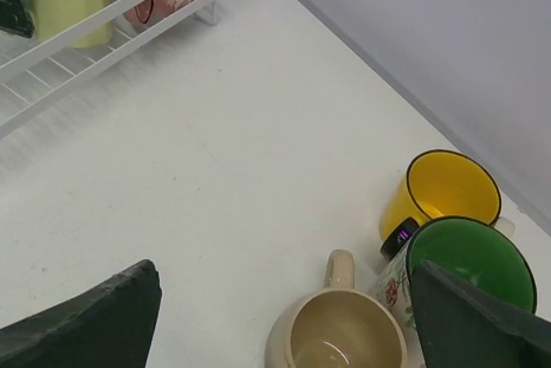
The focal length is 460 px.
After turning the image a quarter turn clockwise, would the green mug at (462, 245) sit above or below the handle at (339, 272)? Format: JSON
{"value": "below"}
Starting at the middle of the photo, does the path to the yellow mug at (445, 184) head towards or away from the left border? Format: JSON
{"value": "away from"}
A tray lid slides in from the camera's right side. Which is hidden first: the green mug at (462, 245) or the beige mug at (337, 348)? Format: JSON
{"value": "the green mug"}
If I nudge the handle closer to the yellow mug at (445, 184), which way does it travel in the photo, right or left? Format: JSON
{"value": "right"}
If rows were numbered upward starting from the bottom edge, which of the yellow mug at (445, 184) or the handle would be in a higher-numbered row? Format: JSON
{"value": "the yellow mug"}
